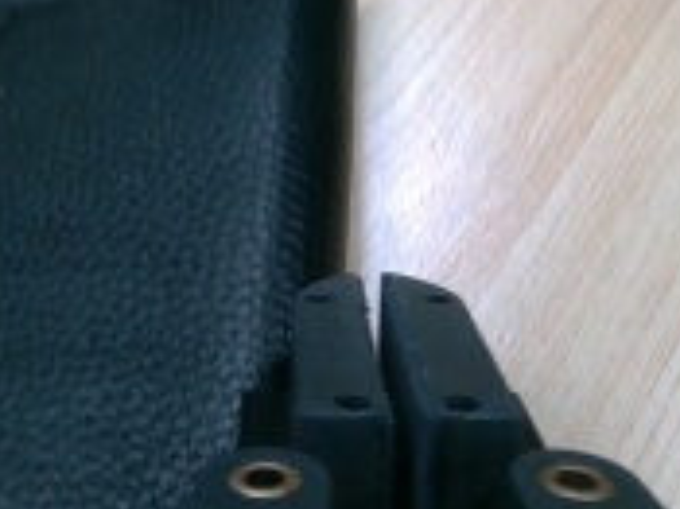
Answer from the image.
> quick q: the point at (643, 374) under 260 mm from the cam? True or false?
true
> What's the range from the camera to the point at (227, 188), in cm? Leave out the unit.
12.7
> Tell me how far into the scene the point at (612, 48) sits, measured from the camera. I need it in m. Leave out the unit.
0.165
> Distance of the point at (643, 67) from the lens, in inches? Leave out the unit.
6.4
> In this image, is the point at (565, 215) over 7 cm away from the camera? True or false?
true
